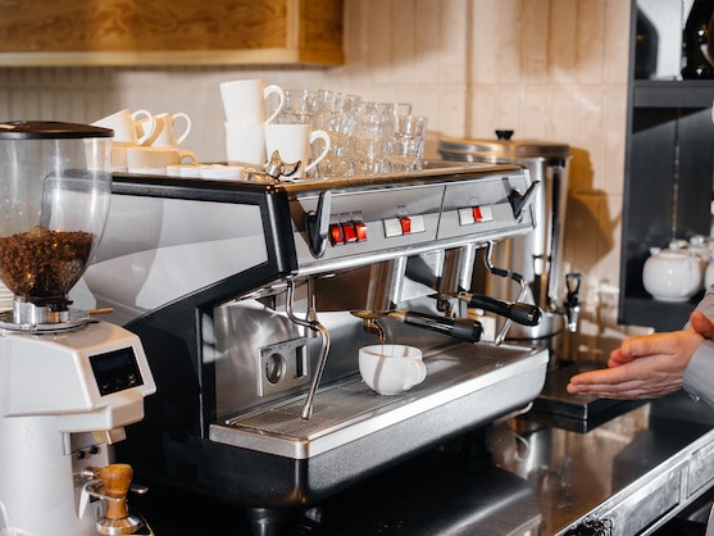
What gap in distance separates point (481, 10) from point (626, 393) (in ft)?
5.20

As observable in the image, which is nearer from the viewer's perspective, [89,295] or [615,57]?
[89,295]

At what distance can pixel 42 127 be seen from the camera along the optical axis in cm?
126

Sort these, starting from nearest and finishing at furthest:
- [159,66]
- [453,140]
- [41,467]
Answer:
1. [41,467]
2. [453,140]
3. [159,66]

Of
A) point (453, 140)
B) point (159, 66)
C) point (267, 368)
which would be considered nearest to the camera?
point (267, 368)

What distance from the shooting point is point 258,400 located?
157 cm

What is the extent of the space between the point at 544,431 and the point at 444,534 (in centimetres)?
59

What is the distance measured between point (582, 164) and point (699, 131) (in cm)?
31

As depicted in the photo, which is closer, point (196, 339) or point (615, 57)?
point (196, 339)

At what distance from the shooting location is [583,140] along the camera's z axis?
2.73m

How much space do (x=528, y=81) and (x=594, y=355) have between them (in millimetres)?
728

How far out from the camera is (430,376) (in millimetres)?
1769

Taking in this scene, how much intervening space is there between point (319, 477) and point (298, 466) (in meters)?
0.05

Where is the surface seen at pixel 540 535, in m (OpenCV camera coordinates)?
(0.26, 0.38, 1.54)

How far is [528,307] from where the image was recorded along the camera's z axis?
173 centimetres

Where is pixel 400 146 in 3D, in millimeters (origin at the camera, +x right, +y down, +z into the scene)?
(75, -209, 1855)

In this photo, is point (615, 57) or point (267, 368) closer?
point (267, 368)

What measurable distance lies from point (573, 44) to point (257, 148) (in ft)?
4.10

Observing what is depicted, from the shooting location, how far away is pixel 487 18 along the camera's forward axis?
2.82 meters

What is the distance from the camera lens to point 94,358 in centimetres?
123

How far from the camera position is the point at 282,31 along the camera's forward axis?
2.87 m

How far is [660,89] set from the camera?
7.54ft

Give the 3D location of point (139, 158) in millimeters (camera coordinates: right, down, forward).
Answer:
(-331, -166, 1640)
